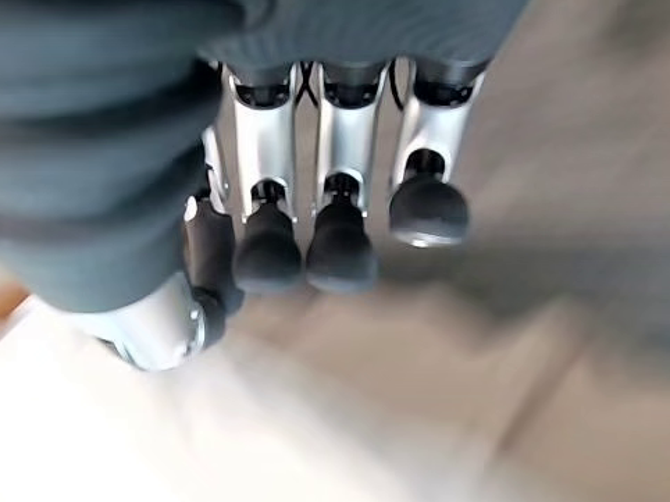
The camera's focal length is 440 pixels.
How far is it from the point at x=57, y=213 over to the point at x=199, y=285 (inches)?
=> 3.5in.
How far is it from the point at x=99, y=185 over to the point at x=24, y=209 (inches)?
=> 0.5in.
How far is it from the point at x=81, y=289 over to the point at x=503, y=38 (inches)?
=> 3.6in.
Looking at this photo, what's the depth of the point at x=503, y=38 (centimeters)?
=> 8.8cm.
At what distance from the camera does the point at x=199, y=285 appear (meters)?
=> 0.150m.
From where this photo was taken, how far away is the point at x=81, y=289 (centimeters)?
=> 7.5cm.
